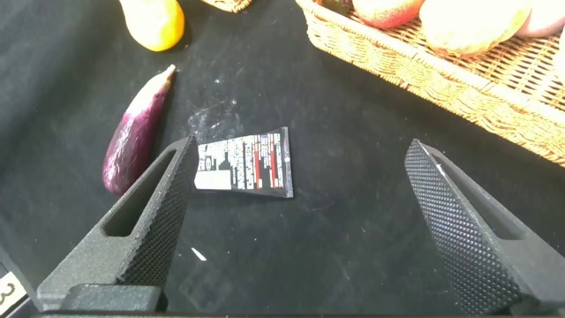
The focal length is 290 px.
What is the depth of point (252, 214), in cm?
31.0
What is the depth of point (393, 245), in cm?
26.3
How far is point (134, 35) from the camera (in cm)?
35.7
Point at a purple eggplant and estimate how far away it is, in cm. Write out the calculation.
Pixel: (126, 160)
Edges: (117, 195), (148, 81)
Span in pixels = √((148 − 117)² + (195 − 81)²) = 118 px
Actual span ≈ 14.5 cm
Depth = focal length × actual span / span in pixels = 290 × 14.5 / 118 = 35.6 cm
